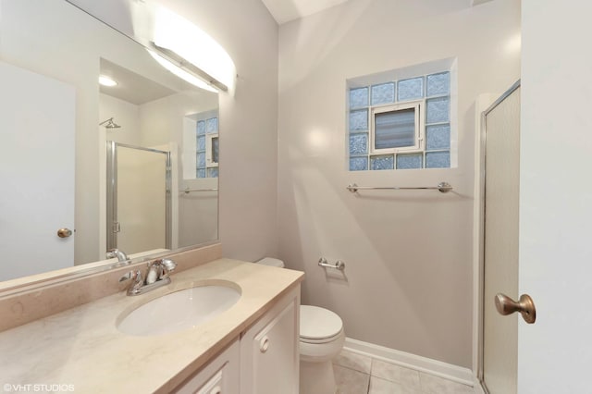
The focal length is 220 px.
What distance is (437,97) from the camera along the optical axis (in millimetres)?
1614

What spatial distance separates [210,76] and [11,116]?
34.3 inches

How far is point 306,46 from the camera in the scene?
188 cm

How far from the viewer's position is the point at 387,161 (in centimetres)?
176

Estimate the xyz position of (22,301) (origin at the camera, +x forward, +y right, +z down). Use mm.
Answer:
(657, -807, 310)

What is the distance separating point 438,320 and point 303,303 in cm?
101

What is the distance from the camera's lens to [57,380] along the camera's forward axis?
1.47 ft

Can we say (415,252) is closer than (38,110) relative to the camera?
No

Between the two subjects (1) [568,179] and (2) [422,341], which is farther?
(2) [422,341]

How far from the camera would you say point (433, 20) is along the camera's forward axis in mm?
1499

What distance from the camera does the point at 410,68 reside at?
159 cm

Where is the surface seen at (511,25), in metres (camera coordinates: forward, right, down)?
(1.32, 1.28, -1.02)

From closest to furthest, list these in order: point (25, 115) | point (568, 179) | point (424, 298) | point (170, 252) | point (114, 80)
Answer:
point (568, 179)
point (25, 115)
point (114, 80)
point (170, 252)
point (424, 298)

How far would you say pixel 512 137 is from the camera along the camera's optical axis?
3.33 ft

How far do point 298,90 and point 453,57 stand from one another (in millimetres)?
1109

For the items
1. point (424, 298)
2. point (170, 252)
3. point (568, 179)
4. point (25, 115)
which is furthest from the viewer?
point (424, 298)

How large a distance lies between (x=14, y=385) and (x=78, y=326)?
8.5 inches

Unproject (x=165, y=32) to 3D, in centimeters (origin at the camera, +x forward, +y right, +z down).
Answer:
(107, -63, -79)

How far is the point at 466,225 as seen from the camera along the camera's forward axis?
1.43m

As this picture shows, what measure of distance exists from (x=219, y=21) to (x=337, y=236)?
1.65 metres

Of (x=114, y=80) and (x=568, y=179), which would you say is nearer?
(x=568, y=179)

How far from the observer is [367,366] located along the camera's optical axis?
158 cm

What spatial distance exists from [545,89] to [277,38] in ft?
6.81
